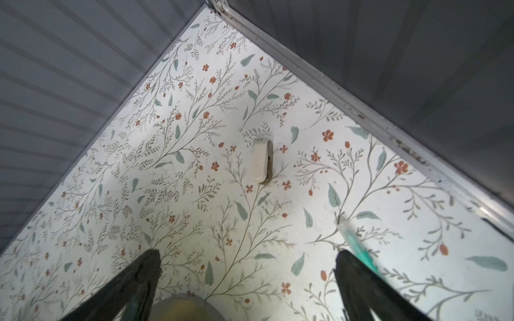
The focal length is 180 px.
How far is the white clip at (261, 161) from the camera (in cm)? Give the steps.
Physical size ≈ 6.6 cm
Edge pixels: (261, 184), (262, 139)
Size in pixels = √((262 − 261)² + (184 − 139)²) = 45 px
Depth = focal length × physical size / size in pixels = 180 × 6.6 / 45 = 26.4 cm
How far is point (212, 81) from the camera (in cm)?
38.9
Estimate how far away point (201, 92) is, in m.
0.394
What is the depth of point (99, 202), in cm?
44.1
